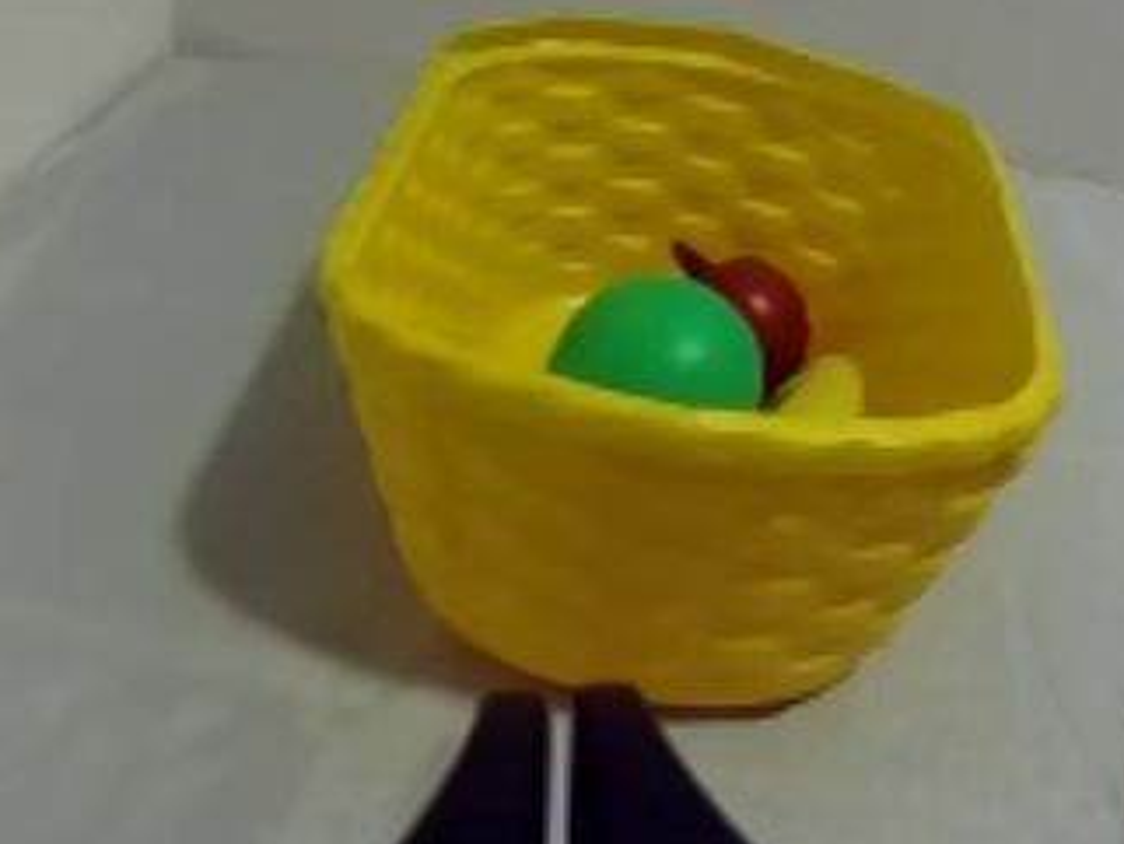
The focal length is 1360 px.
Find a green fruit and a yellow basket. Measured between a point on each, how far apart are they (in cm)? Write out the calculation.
Green fruit: pixel (656, 337), depth ~ 42.4 cm
Yellow basket: pixel (663, 548), depth ~ 32.8 cm
Difference across the image ~ 5.8 cm
Depth difference = 42.4 - 32.8 = 9.6 cm
Distance = sqrt(difference across the image**2 + depth difference**2) = sqrt(5.8**2 + 9.6**2) = 11.2 cm
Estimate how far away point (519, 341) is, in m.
0.505
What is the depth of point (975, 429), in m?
0.311
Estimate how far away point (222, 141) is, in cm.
65.1
